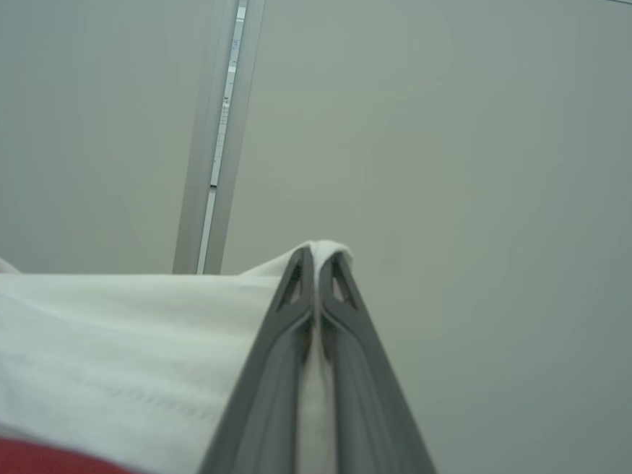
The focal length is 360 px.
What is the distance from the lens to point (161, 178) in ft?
2.023

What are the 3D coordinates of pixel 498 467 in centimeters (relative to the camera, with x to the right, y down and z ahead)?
(31.4, 40.0, 63.0)

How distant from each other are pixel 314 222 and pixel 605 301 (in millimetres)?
513

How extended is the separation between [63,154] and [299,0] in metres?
0.501

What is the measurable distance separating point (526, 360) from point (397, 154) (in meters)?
0.414

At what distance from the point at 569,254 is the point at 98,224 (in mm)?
819

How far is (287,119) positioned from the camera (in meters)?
0.609

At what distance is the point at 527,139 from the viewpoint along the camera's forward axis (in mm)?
607

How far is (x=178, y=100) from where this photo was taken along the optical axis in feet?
2.003

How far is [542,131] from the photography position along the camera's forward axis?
0.606 metres

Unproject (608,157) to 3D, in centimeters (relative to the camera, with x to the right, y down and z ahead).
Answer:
(49.3, -13.5, 60.7)

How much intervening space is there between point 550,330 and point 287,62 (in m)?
0.643

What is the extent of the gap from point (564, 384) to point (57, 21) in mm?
1101

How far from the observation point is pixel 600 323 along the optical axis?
0.620 metres

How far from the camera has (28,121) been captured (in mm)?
610

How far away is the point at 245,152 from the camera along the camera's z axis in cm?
61.2

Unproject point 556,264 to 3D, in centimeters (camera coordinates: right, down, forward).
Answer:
(40.5, 4.5, 61.6)

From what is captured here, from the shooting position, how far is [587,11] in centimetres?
59.4
